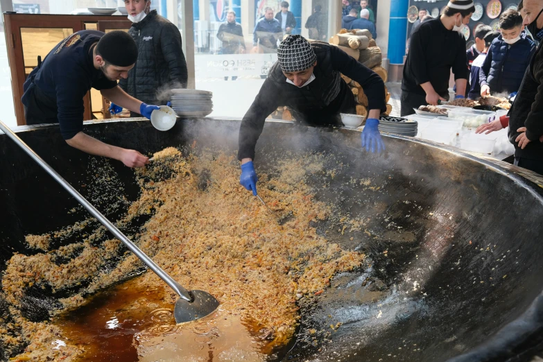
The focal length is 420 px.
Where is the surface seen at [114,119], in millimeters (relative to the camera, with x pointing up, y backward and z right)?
(393, -2697, -1004)

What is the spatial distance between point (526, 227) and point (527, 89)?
1.22 m

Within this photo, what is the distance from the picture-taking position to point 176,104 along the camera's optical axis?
9.38ft

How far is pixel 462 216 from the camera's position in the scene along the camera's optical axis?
70.7 inches

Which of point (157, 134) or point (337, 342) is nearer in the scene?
point (337, 342)

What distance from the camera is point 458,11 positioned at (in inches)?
151

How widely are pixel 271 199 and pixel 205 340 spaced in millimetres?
1065

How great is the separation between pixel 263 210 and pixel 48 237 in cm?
120

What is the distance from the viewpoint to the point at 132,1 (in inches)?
133

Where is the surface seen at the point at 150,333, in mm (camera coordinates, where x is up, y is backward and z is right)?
(-665, -1841, -527)

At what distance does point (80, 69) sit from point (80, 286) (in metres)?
1.15

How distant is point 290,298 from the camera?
2.01 metres

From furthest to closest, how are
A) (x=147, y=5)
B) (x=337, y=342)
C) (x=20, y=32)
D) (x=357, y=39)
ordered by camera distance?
1. (x=357, y=39)
2. (x=20, y=32)
3. (x=147, y=5)
4. (x=337, y=342)

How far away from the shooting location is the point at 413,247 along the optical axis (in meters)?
1.96

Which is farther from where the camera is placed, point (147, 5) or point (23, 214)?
point (147, 5)

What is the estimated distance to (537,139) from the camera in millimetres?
2193

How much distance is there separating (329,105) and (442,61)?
1.86m

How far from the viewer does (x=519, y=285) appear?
3.73ft

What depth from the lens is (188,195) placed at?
8.84ft

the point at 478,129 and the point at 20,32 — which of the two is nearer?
the point at 478,129

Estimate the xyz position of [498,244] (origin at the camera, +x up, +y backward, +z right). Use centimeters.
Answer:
(-22, -148, 80)

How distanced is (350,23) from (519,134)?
26.1 feet

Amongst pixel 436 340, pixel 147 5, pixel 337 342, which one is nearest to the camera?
pixel 436 340
